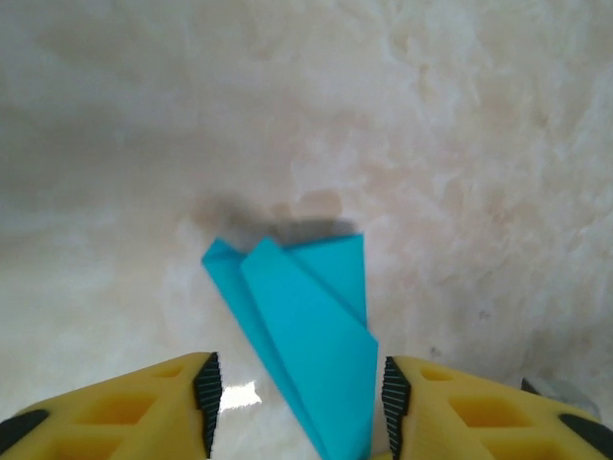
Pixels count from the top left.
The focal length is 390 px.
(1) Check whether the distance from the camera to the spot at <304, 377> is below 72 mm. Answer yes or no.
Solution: no
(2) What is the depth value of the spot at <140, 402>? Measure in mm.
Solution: Roughly 70 mm from the viewpoint.
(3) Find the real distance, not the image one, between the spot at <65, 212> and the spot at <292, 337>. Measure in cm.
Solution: Just about 10.1 cm.
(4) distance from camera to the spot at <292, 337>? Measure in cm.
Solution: That's 16.9 cm.
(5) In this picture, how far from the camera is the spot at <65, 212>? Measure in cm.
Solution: Roughly 13.5 cm from the viewpoint.
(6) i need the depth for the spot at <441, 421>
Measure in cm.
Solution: That's 6.3 cm.
